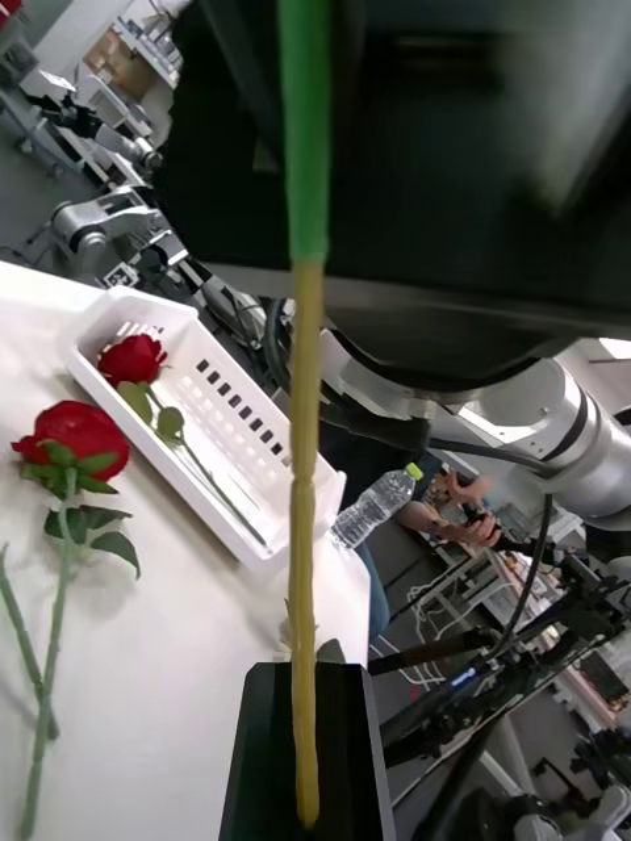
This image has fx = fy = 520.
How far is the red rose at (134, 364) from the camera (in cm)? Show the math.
Real span ≈ 5.4 cm
Opposite edges: (121, 342), (145, 382)
Apparent span = √((145 − 121)² + (382 − 342)²) = 47 px
Depth = focal length × real span ÷ apparent span = 520 × 5.4 ÷ 47 = 59.7 cm
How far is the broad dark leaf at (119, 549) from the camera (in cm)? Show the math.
Real span ≈ 3.7 cm
Opposite edges: (99, 535), (138, 562)
Apparent span = √((138 − 99)² + (562 − 535)²) = 47 px
Depth = focal length × real span ÷ apparent span = 520 × 3.7 ÷ 47 = 40.9 cm
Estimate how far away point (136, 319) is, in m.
0.658
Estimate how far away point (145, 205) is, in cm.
200.5
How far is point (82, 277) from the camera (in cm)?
203.0
